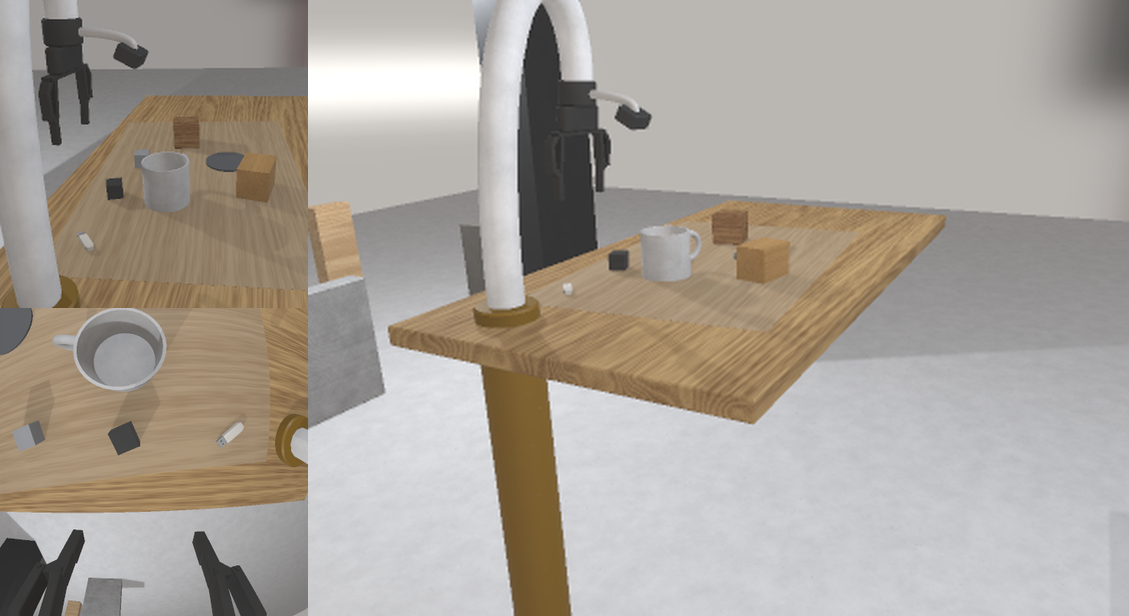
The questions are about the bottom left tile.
horizontal and vertical gripper correction for the plug ... 125 mm to the right and 74 mm up
Aim at the coaster image vertical direction ... up
the mug from fingertips, gripper axes ... 27 mm to the left, 181 mm up and 113 mm forward
forward gripper travel left to the plug ... 116 mm
Own-frame vertical TCP shift toward the block seen at <124, 437> ... up
sideways move to the coaster ... 188 mm to the left
L/R offset from the jaws to the block seen at <124, 437> ... 18 mm to the left
